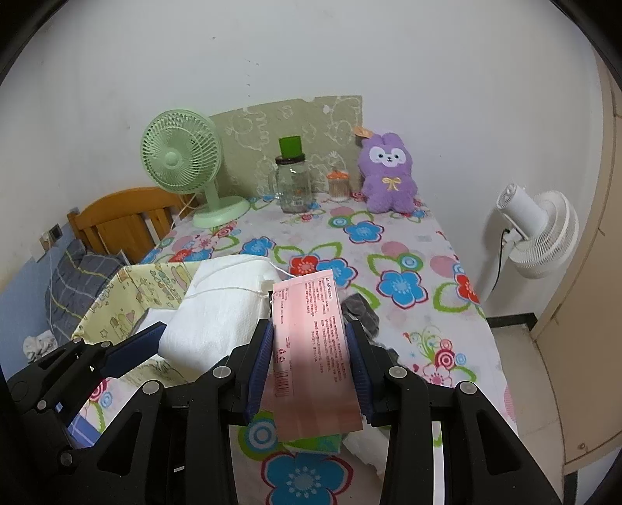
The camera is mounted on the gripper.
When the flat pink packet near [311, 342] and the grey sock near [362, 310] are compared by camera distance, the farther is the grey sock.
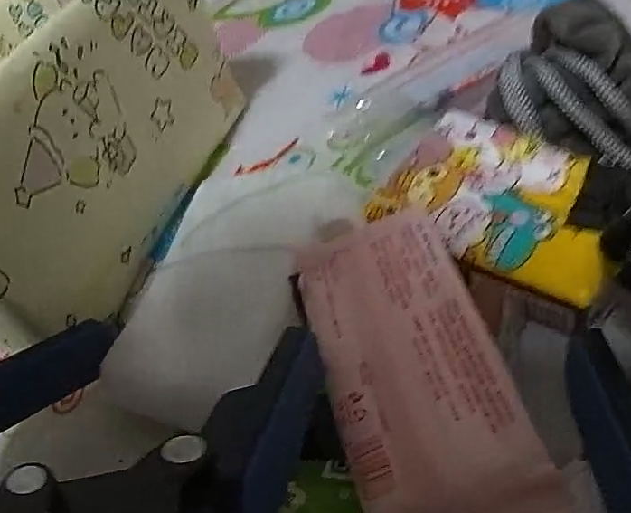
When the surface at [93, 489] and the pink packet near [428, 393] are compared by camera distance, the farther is the pink packet near [428, 393].
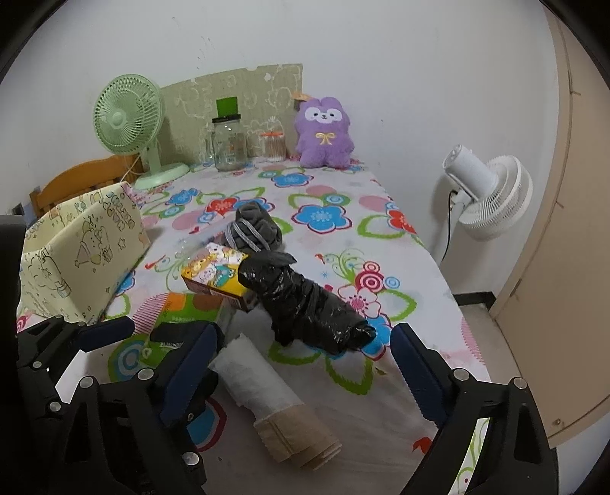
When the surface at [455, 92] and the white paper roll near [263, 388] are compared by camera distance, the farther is the surface at [455, 92].
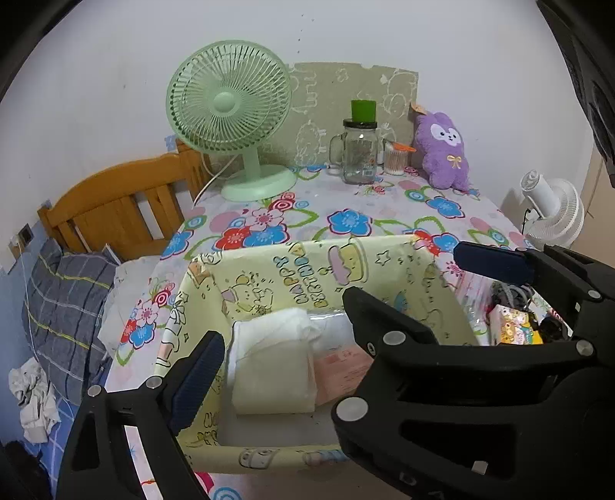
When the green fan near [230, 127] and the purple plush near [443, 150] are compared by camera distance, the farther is the purple plush.
